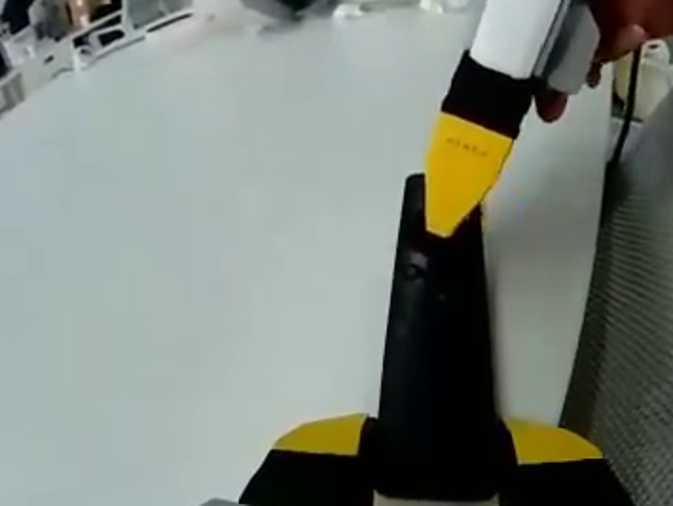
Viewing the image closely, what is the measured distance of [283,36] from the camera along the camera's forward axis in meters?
0.488

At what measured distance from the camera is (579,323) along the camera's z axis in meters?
0.137

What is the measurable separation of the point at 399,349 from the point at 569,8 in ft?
0.418

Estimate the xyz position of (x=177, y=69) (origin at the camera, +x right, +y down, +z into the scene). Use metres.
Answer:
(-0.234, -0.238, 0.481)

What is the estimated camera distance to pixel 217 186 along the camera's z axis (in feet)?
0.828

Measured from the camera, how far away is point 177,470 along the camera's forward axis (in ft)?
0.426

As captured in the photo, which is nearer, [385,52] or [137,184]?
[137,184]

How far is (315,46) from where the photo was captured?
16.93 inches

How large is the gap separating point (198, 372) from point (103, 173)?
237mm

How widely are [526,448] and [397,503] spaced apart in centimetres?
5.3

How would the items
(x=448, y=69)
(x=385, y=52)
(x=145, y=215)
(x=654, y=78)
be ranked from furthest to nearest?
(x=654, y=78) → (x=385, y=52) → (x=448, y=69) → (x=145, y=215)

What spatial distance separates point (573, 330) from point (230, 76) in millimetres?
410

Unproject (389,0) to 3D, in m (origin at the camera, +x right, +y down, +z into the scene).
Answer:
(0.062, -0.391, 0.534)

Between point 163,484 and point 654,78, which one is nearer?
point 163,484

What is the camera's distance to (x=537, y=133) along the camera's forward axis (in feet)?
0.767

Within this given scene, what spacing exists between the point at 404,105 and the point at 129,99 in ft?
1.190

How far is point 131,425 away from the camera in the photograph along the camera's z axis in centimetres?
14.6

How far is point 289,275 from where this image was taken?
18.8 cm

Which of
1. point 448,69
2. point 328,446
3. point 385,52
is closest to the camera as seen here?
point 328,446

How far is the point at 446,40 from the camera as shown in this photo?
1.277 feet

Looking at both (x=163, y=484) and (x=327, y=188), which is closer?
(x=163, y=484)

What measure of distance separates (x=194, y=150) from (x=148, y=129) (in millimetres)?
98

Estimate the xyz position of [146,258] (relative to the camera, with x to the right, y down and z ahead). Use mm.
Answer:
(-112, 5, 216)
